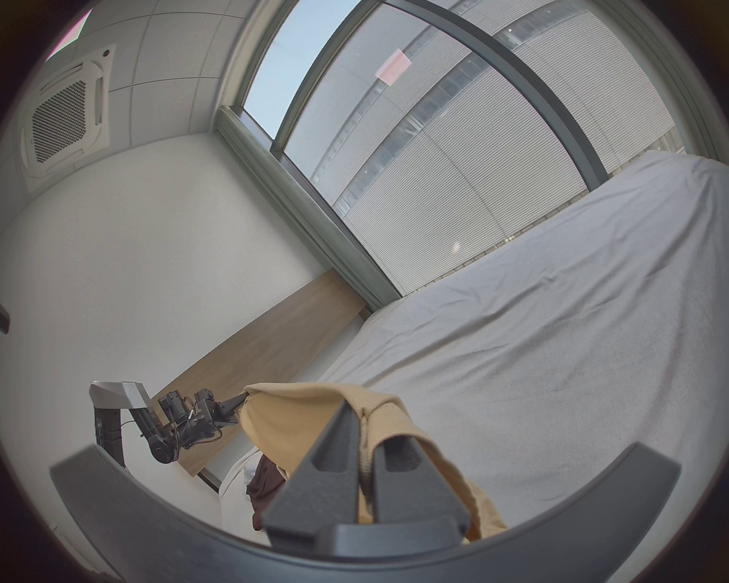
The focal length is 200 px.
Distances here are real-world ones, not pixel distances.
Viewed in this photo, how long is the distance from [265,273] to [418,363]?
1138mm

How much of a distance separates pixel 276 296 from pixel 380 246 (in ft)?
2.603

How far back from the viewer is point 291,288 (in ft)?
4.344

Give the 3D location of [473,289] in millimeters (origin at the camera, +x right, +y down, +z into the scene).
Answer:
(408, -8, 679)

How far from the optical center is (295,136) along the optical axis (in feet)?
4.203

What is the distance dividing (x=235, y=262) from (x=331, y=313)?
0.735 metres

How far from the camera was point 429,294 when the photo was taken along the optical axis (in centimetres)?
100.7

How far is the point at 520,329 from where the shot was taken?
35.1cm

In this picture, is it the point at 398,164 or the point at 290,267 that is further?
the point at 290,267

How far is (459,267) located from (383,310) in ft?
1.904

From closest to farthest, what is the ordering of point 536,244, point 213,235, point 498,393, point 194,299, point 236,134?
1. point 498,393
2. point 536,244
3. point 194,299
4. point 213,235
5. point 236,134

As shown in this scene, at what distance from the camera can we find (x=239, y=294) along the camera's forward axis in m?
1.092

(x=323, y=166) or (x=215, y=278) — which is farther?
(x=323, y=166)

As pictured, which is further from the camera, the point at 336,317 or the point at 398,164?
the point at 336,317

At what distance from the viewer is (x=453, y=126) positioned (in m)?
0.779

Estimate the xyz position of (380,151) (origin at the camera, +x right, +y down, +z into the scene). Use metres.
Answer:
(0.099, -0.856, 1.046)

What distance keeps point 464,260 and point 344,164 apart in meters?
1.016

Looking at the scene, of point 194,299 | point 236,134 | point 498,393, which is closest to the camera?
point 498,393

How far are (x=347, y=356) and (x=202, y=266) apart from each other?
1.043m

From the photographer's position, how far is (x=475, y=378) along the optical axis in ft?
1.124

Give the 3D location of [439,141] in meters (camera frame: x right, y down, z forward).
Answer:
(0.404, -0.807, 0.857)

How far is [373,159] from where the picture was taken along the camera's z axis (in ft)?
3.582

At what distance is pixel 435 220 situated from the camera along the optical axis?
1088 millimetres
